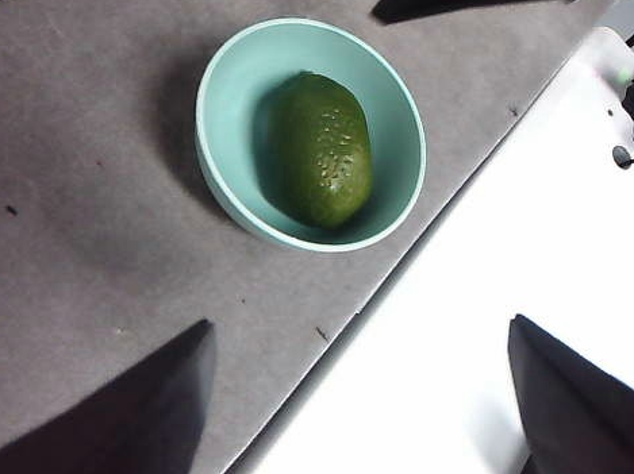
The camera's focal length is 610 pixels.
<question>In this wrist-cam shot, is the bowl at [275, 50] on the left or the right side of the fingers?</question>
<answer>left</answer>
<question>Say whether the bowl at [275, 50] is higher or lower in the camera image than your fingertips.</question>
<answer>higher</answer>
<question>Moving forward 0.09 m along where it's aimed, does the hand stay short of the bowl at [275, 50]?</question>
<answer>yes</answer>
